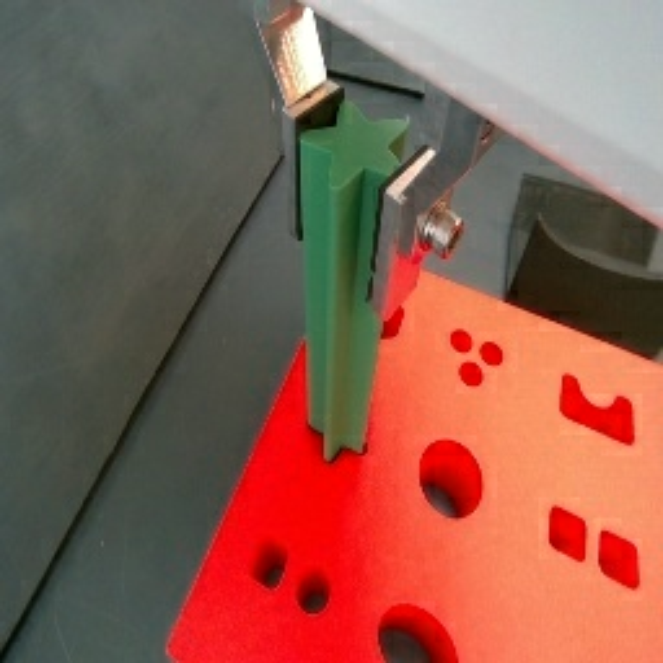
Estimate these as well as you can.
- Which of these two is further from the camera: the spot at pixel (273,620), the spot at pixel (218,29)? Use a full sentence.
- Checking the spot at pixel (273,620) against the spot at pixel (218,29), the farther from the camera turns out to be the spot at pixel (218,29).
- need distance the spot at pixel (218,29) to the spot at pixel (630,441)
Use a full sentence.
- A straight line from the spot at pixel (218,29) to the spot at pixel (630,441) would be 45.9 cm long.
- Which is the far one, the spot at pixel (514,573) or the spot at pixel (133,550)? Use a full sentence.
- Comparing the spot at pixel (514,573) with the spot at pixel (133,550), the object at greater depth is the spot at pixel (133,550).
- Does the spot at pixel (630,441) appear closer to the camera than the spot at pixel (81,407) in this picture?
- yes
